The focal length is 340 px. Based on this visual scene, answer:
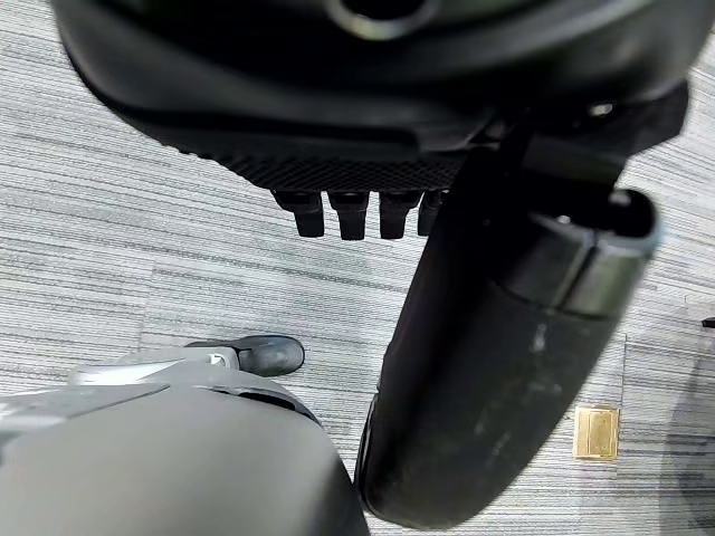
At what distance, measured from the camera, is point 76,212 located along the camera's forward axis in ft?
1.693

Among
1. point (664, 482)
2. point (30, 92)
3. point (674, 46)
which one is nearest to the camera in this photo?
point (674, 46)

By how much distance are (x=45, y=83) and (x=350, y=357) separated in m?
0.658

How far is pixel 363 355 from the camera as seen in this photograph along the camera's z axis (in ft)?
1.981

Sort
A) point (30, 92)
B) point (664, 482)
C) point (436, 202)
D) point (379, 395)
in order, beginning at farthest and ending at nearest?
point (664, 482) → point (30, 92) → point (436, 202) → point (379, 395)

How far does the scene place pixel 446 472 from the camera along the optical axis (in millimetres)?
63

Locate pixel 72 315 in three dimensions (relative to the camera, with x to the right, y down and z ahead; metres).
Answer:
(-0.454, 0.046, 0.506)

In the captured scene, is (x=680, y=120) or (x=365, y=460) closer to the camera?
(x=680, y=120)

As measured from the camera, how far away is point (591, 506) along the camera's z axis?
704 millimetres

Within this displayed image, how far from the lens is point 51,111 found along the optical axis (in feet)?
1.698

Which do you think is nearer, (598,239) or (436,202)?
(598,239)

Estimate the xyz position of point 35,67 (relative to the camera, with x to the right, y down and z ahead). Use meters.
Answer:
(-0.537, -0.344, 0.517)

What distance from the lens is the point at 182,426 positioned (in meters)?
0.106

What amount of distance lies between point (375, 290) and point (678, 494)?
85.7 cm

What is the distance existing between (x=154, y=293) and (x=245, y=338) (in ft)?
0.527

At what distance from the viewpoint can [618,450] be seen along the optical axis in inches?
28.81

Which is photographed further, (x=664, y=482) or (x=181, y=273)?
(x=664, y=482)

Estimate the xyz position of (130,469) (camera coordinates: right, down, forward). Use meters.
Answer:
(-0.059, 0.045, 0.082)

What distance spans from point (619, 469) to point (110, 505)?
37.23 inches

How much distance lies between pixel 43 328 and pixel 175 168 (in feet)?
1.015

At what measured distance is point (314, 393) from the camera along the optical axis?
57.8 cm

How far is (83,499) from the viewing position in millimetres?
70

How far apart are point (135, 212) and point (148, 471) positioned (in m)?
0.578
